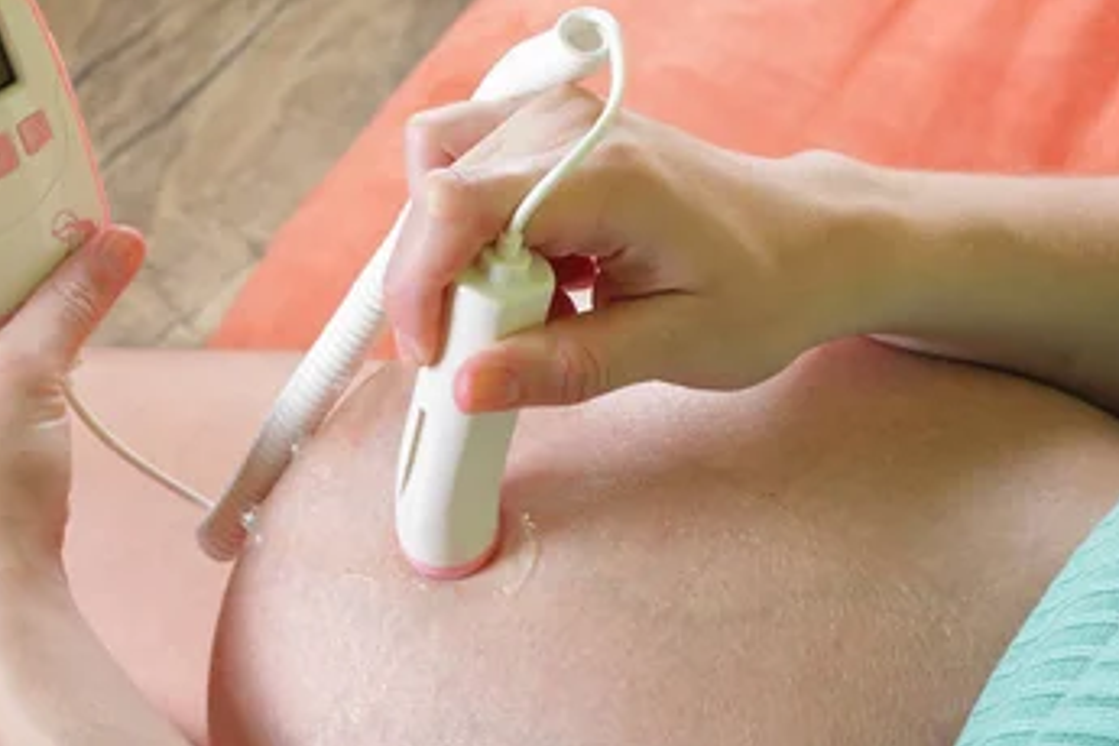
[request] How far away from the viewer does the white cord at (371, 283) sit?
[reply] 31.6 inches
